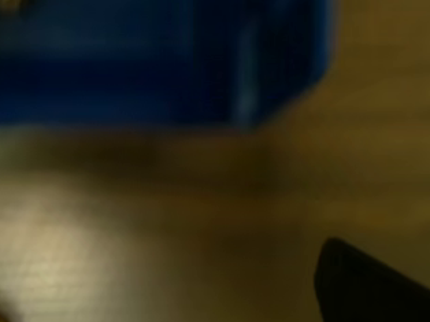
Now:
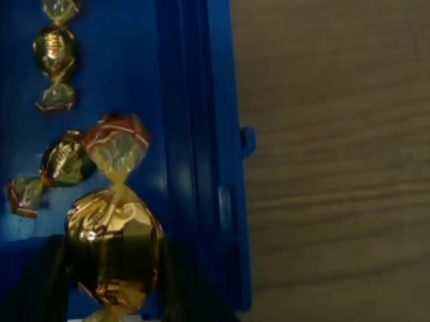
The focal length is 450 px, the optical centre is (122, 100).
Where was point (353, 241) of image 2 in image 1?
[410, 73]
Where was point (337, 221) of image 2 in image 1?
[394, 48]
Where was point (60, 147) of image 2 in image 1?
out of view
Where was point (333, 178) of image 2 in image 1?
out of view
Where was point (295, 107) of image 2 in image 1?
out of view
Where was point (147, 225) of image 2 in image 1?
on the gripper
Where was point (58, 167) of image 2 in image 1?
out of view
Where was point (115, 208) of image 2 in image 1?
moved
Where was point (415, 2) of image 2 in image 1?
out of view
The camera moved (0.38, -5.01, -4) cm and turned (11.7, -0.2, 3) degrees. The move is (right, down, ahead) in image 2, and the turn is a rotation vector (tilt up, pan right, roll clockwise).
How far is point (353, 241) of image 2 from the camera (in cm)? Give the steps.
Same point in image 1: (410, 73)
Lens distortion: small
Without the rotation = (410, 73) rotated by (-11.7, 0.2, -3) degrees = (414, 150)
Disparity in y = 150 - 241 = -91 px
Pixels from centre = 150 - 100 = 50 px
Depth = (focal length * move down - pixels from centre * move ahead) / disparity = (450 * (-5.01) - 50 * (-4)) / (-91) = (-2254.5 - (-200)) / (-91) = -2054.5 / (-91) = 22.6 cm
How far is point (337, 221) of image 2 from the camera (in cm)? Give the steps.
Same point in image 1: (394, 48)
Lens distortion: small
Without the rotation = (394, 48) rotated by (-11.7, 0.2, -3) degrees = (394, 126)
Disparity in y = 126 - 221 = -95 px
Pixels from centre = 126 - 100 = 26 px
Depth = (focal length * move down - pixels from centre * move ahead) / disparity = (450 * (-5.01) - 26 * (-4)) / (-95) = (-2254.5 - (-104)) / (-95) = -2150.5 / (-95) = 22.6 cm
